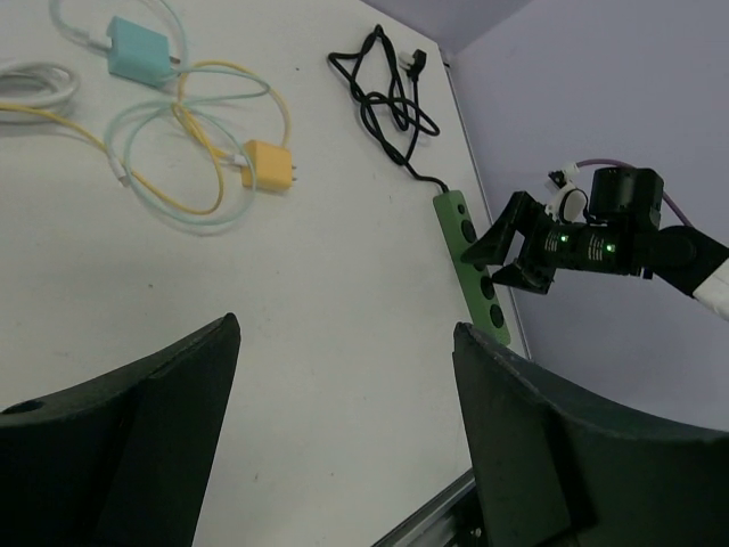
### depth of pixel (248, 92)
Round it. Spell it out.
Nineteen inches

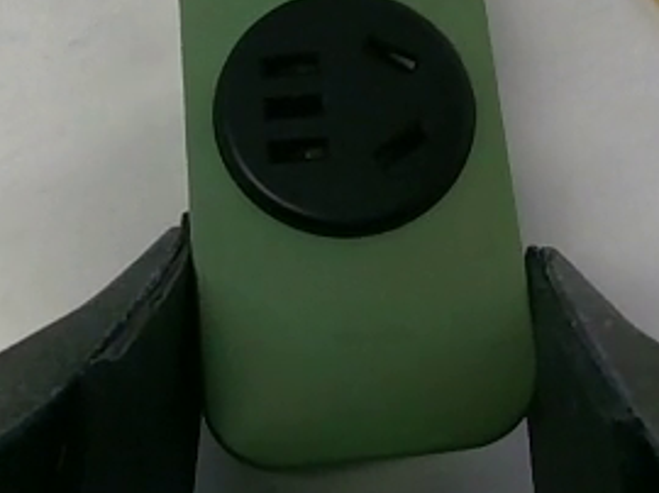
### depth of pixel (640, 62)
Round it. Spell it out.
Seven inches

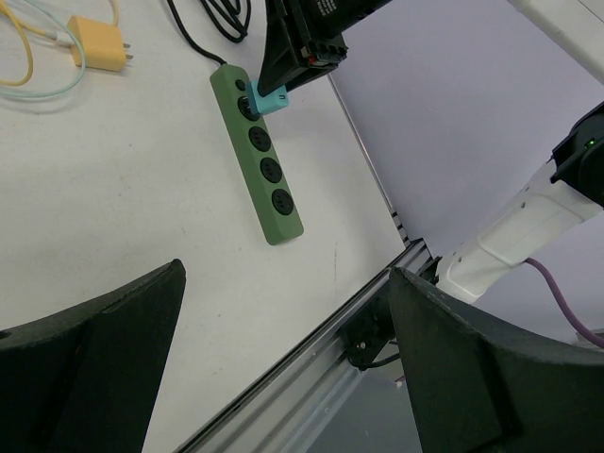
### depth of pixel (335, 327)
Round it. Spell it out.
Twenty inches

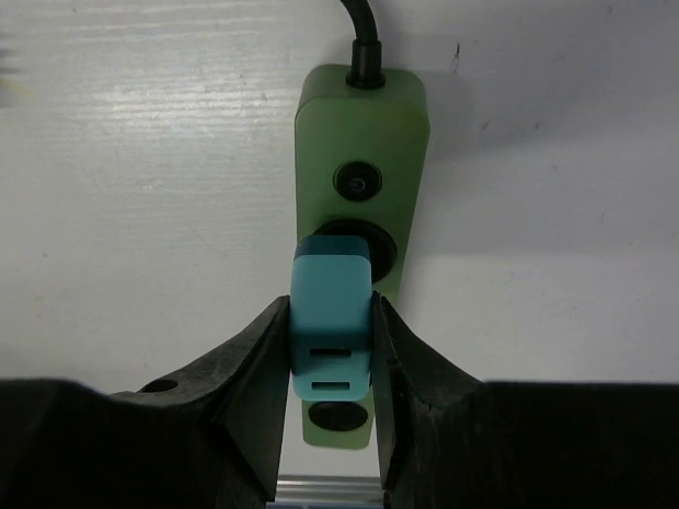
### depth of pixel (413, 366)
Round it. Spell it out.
Three inches

